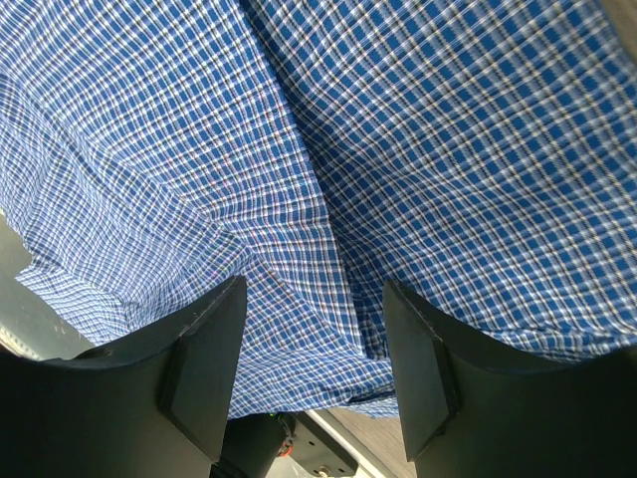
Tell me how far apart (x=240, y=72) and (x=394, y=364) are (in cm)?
12.1

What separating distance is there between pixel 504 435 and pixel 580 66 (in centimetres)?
11.2

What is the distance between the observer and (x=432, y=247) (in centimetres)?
17.1

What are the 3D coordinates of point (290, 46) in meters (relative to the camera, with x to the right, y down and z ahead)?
(-0.011, -0.071, 0.143)

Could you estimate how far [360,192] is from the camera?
0.560 ft

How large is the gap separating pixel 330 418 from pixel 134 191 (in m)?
0.234

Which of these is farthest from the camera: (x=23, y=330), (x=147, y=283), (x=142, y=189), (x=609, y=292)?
(x=23, y=330)

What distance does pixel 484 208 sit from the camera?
15.0cm

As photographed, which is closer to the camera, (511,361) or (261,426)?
(511,361)

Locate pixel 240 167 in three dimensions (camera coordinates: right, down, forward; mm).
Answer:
(-35, -31, 174)

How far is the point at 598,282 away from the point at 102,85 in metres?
0.228

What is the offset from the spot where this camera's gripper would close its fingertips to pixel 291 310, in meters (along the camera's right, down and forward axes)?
(-0.014, 0.025, 0.084)

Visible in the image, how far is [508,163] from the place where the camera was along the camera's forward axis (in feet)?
0.446

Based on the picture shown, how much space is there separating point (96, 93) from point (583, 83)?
20.4 centimetres

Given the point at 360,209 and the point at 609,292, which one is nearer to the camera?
the point at 609,292

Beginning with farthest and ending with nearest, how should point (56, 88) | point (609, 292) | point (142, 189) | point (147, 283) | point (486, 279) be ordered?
point (147, 283)
point (142, 189)
point (56, 88)
point (486, 279)
point (609, 292)

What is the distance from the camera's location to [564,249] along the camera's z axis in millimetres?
143

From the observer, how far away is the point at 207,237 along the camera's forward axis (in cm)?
24.7

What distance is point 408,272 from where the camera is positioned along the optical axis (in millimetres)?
183

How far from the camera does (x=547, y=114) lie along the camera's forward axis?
124 mm

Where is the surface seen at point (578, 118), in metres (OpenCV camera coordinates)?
(0.082, -0.038, 0.122)

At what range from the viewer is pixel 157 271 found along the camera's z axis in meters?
0.297

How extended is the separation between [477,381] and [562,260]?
0.355 ft

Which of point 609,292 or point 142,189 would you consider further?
point 142,189

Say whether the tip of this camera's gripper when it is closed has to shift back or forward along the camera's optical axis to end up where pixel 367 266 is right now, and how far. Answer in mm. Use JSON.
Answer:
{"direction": "forward", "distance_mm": 39}

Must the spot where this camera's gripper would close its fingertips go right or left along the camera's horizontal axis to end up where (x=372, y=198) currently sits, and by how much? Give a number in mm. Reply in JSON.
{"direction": "right", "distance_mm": 26}

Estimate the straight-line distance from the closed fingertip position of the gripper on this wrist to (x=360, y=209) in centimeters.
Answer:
4.5
